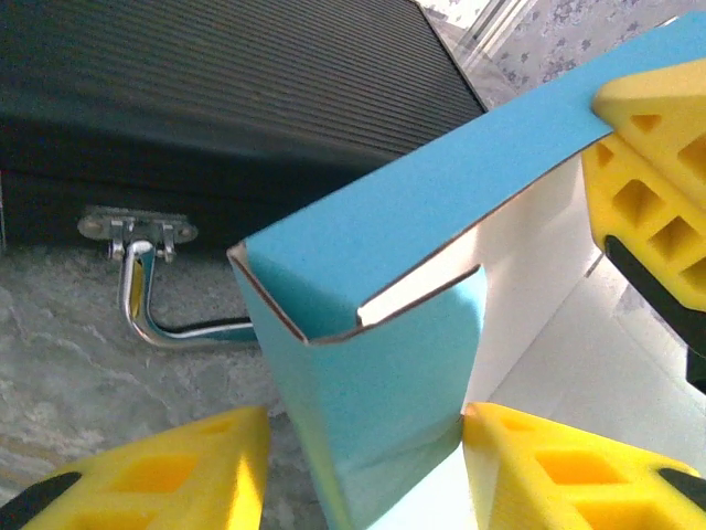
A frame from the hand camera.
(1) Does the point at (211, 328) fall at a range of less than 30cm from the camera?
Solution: yes
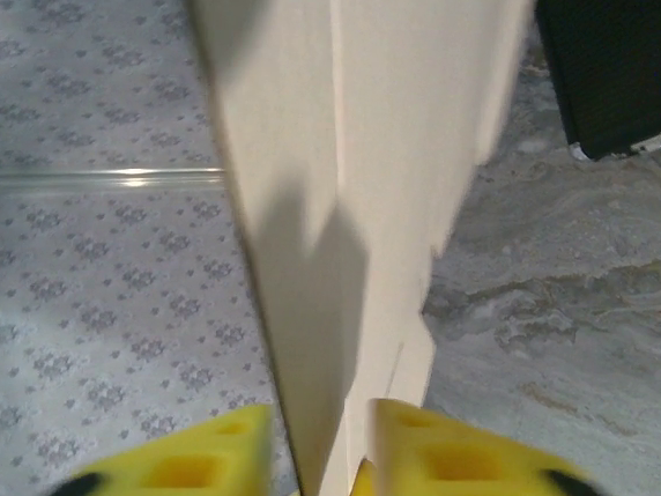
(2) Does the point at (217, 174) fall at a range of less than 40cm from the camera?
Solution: no
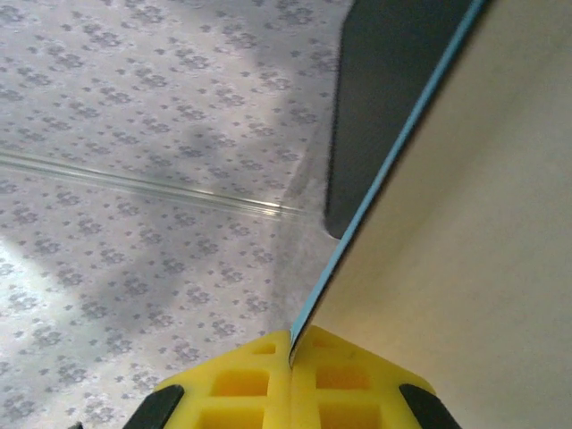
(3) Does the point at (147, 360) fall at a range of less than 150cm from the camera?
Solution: yes
